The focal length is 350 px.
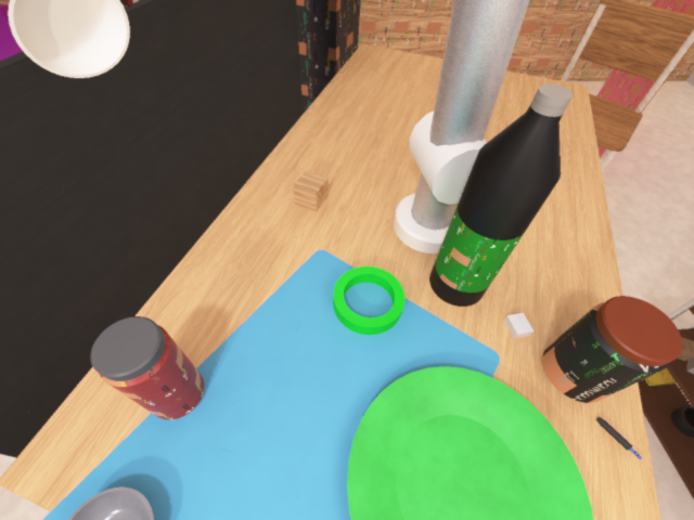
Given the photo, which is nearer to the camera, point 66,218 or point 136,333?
point 136,333

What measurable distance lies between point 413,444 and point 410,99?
0.828m

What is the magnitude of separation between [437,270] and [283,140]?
18.77 inches

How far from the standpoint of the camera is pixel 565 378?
1.441ft

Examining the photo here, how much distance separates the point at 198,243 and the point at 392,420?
41.4cm

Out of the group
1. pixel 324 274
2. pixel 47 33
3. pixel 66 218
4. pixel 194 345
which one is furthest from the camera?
pixel 66 218

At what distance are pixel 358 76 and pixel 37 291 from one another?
0.896 m

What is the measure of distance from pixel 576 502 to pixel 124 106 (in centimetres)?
89.7

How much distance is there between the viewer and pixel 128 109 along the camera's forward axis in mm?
659

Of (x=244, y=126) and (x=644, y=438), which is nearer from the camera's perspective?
(x=644, y=438)

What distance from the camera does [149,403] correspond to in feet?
1.190

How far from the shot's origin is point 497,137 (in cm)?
36.9

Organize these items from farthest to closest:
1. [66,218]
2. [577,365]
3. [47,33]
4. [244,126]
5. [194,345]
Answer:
[244,126] > [66,218] > [194,345] > [577,365] > [47,33]

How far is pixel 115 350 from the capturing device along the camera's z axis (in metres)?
0.321

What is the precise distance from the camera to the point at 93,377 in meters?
0.448

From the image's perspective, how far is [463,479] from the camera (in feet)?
1.288

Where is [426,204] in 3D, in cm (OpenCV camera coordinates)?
(12.6, -8.8, 55.3)

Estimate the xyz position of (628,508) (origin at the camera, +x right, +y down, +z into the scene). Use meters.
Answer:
(0.311, 0.275, 0.386)

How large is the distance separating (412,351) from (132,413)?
1.188ft

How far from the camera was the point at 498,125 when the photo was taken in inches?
34.02

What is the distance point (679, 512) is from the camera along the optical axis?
1.094m

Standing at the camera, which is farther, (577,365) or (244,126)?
(244,126)

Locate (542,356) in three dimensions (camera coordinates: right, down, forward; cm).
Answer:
(27.2, 13.5, 48.5)
